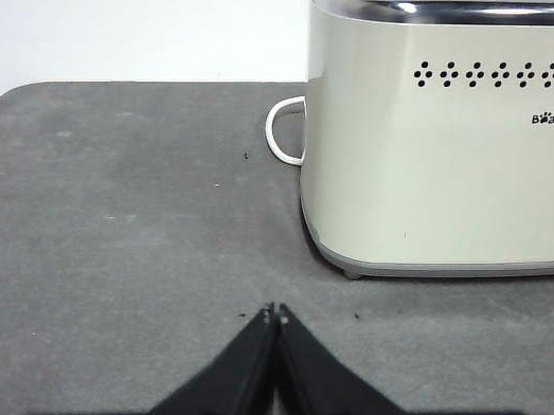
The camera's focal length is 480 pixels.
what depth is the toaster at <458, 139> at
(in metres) Approximately 0.275 m.
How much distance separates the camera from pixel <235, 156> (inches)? Approximately 20.5 in.
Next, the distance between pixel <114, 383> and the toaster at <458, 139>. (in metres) Approximately 0.236 m.
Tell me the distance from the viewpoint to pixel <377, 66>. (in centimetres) Approximately 26.0 cm.
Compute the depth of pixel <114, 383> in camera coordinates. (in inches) Approximately 10.4 in.
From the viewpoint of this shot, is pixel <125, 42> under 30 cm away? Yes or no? No.
